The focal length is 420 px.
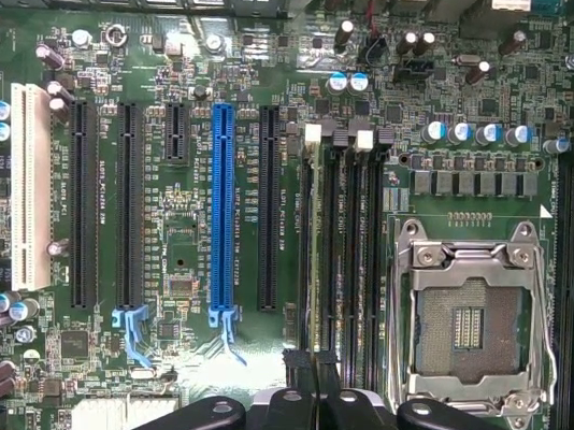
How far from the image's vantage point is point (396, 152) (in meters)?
0.20

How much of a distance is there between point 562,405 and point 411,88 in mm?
170

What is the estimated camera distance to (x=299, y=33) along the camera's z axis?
0.20m

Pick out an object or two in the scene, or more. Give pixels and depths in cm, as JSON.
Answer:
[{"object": "ram", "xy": [314, 248], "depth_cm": 19.2}, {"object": "white end latch", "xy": [314, 135], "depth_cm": 17.8}, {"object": "open processor socket", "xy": [471, 313], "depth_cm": 19.7}]

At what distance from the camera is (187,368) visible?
19.3 centimetres

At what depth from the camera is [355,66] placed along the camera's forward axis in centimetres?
19.9

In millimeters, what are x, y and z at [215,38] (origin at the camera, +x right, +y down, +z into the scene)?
(-32, -80, 195)

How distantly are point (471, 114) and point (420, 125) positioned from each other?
0.083ft

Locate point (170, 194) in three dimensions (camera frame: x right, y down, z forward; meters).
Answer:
(-0.053, -0.009, 0.194)

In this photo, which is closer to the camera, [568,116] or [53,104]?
[53,104]

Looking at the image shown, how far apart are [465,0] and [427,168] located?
0.237 ft

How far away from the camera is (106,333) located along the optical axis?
19.1 cm

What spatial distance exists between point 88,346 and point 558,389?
22.4 centimetres

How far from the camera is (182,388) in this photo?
0.632 ft

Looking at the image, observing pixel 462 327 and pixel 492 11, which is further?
pixel 462 327

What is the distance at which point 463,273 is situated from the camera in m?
0.19

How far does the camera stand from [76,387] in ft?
0.62
